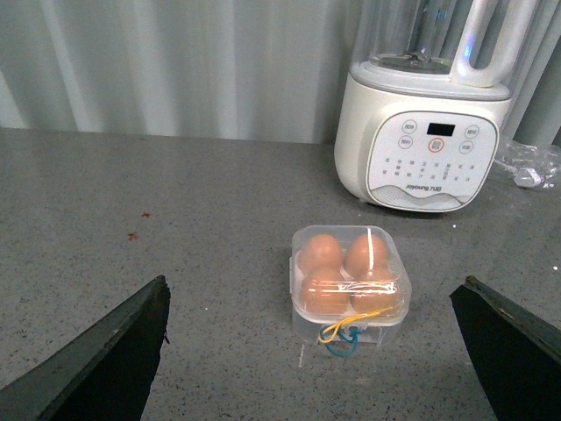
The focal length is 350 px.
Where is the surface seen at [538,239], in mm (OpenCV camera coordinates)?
(341, 32, 458)

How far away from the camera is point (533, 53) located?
59.0 centimetres

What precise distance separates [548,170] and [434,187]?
0.288m

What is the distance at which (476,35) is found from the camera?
1.329 ft

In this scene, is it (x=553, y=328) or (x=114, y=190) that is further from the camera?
(x=114, y=190)

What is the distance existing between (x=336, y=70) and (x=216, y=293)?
18.99 inches

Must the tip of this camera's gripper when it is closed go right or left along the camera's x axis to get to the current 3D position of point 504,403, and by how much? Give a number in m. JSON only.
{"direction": "right", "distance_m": 0.044}

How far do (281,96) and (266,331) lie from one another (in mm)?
487

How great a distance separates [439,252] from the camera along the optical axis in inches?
16.71

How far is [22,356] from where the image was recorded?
0.894 ft

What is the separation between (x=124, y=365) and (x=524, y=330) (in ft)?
0.285

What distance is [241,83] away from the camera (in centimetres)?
65.3

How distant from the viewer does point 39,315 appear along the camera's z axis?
1.009 feet

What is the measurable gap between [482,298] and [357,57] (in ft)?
1.514

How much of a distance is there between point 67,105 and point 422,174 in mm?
655

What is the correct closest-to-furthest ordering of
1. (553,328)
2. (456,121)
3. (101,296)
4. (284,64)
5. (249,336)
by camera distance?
(553,328) < (249,336) < (101,296) < (456,121) < (284,64)

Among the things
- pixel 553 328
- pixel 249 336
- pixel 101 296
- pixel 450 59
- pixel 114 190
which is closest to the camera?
pixel 553 328

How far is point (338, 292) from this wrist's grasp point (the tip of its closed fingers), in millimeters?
180

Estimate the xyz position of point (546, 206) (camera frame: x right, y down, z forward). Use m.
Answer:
(0.416, -0.014, 0.541)

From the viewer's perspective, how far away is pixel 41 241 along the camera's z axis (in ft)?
1.311

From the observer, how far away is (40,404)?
0.057 m

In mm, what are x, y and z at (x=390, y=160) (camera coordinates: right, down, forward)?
(135, -67, 428)

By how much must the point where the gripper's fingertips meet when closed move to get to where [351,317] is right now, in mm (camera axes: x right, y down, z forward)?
(48, 58, 173)

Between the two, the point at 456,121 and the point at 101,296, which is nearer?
the point at 101,296

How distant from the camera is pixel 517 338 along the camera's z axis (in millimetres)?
76

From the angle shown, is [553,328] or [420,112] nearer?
[553,328]

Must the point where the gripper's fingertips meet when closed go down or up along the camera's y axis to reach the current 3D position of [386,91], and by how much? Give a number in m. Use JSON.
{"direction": "up", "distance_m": 0.167}
